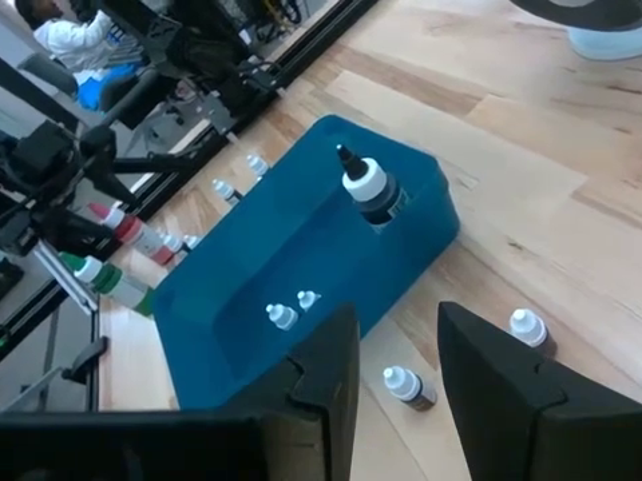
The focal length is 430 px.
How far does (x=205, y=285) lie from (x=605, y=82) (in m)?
0.409

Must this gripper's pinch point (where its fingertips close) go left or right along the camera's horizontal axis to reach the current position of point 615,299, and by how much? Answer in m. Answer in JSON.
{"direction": "right", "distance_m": 0.153}

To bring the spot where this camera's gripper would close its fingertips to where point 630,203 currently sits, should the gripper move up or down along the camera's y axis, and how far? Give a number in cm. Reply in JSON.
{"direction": "up", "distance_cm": 4.3}

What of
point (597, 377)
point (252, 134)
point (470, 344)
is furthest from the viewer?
point (252, 134)

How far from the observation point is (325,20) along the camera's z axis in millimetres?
733

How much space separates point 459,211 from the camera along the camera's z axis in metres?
0.349

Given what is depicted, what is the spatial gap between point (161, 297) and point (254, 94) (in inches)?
15.88

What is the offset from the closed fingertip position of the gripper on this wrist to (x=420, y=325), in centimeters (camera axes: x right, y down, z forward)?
(5.3, 4.3, 20.3)

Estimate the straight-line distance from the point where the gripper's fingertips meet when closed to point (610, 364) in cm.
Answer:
18.7

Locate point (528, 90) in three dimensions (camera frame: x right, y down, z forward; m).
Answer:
(0.189, -0.137, 0.380)

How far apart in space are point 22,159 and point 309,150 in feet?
1.012

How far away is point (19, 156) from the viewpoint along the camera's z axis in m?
0.485

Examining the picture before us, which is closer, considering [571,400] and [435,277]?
[571,400]

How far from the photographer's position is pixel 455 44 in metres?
0.494

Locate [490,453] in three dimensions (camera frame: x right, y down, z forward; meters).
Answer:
(0.029, 0.037, 0.073)

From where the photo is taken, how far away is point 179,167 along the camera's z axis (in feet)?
2.370

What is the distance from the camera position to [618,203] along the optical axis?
0.888 feet

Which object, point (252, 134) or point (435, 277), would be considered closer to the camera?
point (435, 277)

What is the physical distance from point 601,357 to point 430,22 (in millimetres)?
480

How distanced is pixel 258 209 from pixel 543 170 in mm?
267

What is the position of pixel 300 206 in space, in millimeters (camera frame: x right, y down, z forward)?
(-21, -36, 464)

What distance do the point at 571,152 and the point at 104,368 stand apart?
1.800 feet

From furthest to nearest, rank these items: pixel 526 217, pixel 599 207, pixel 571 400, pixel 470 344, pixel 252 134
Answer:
1. pixel 252 134
2. pixel 526 217
3. pixel 599 207
4. pixel 470 344
5. pixel 571 400

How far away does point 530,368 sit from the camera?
67 mm

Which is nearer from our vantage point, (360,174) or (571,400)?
(571,400)

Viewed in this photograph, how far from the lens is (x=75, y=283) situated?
662 mm

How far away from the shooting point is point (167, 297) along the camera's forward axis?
0.433 m
